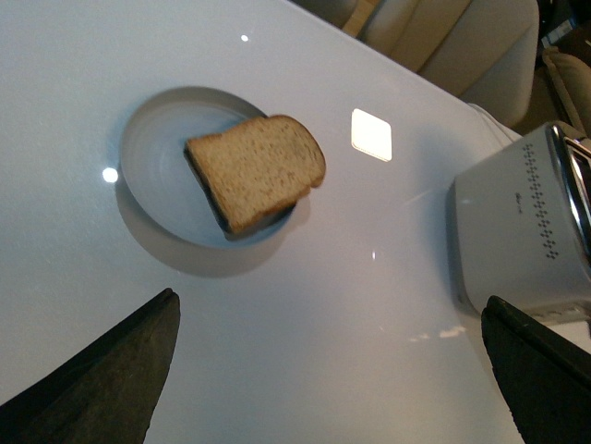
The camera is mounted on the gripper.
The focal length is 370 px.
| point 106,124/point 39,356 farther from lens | Point 106,124 |
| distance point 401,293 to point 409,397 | 12.7 cm |
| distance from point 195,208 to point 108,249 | 9.1 cm |
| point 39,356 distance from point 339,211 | 35.4 cm |
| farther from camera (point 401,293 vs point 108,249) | Point 401,293 |
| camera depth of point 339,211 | 49.3 cm |
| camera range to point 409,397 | 44.1 cm |
